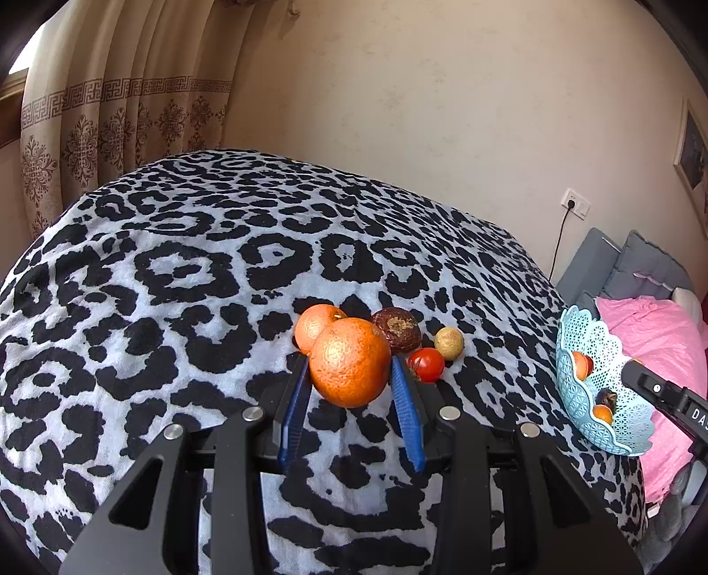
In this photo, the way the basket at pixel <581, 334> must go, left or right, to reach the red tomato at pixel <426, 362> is left.
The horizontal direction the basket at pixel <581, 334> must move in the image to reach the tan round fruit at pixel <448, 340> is left.
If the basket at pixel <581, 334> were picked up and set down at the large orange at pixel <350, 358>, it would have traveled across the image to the left.
